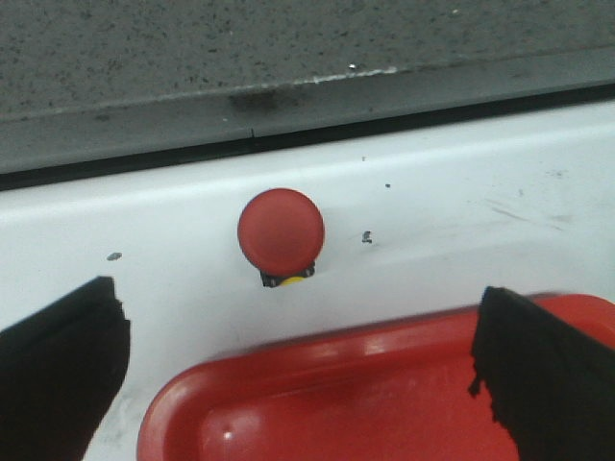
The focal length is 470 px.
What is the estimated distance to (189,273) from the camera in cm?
27.3

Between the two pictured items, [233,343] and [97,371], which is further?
[233,343]

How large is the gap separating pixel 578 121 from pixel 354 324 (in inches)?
7.99

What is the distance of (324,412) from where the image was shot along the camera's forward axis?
0.845ft

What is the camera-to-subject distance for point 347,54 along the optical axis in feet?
0.69

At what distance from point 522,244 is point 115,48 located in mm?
246

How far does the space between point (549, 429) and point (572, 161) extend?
0.905 feet

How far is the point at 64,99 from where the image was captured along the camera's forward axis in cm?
19.8

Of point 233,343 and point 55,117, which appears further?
point 233,343

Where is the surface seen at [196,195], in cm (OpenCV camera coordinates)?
(-6.8, -0.8, 28.7)

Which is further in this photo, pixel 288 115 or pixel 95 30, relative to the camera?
pixel 288 115

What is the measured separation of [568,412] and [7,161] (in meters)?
0.27

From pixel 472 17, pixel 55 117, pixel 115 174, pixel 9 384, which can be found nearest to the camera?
pixel 9 384

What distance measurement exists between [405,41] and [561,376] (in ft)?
0.58

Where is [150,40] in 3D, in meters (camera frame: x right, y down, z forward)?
(-0.069, -0.074, 0.208)

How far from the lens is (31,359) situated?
0.07 meters

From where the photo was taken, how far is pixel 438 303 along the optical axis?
27.5cm

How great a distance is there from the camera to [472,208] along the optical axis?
294 mm

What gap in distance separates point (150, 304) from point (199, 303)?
1.08 inches

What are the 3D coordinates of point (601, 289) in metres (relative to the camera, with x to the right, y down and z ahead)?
(0.174, 0.048, 0.282)

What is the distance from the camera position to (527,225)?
11.51 inches

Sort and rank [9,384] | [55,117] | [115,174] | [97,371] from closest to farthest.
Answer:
[9,384] → [97,371] → [55,117] → [115,174]

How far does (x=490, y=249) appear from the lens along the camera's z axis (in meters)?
0.29
